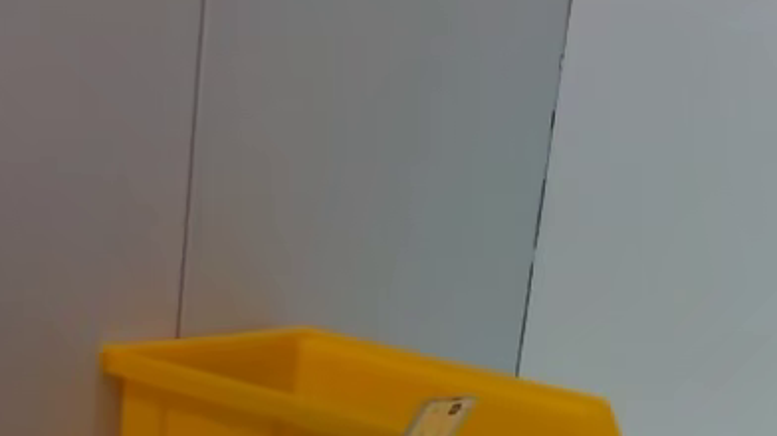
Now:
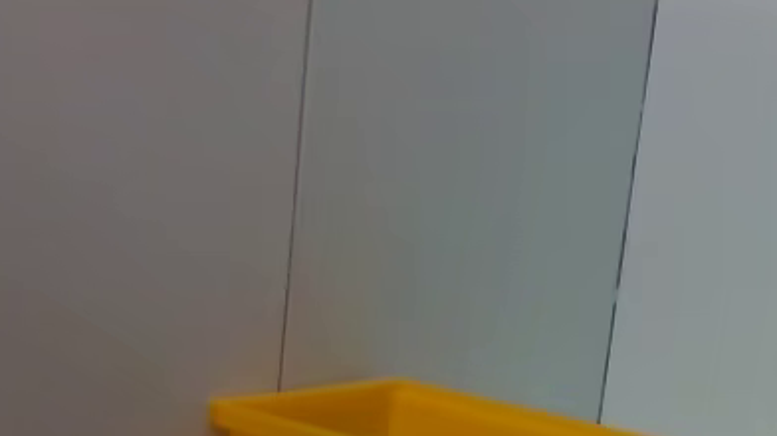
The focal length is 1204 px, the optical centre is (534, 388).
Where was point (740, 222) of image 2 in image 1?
[659, 175]
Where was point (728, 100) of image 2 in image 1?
[649, 49]
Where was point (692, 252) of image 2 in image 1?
[611, 205]
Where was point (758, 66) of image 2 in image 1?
[679, 15]
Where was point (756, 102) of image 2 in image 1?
[677, 52]
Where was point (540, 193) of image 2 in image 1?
[455, 139]
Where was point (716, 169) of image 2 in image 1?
[636, 120]
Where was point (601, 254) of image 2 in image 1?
[519, 205]
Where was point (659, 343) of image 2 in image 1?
[576, 297]
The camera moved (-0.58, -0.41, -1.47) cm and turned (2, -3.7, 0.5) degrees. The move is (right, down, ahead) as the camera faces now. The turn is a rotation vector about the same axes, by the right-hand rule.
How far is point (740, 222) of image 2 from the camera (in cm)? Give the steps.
In image 1: (659, 175)
Lens distortion: small
Corrected for the turn = (659, 175) rotated by (-2, 3.7, -0.5) degrees = (736, 215)
Shift in y = 215 - 222 = -7 px, too small to triangulate
Depth ≈ 90.6 cm
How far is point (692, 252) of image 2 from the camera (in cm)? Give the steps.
In image 1: (611, 205)
Lens distortion: small
Corrected for the turn = (611, 205) rotated by (-2, 3.7, -0.5) degrees = (688, 246)
Shift in y = 246 - 252 = -6 px, too small to triangulate
Depth ≈ 92.2 cm
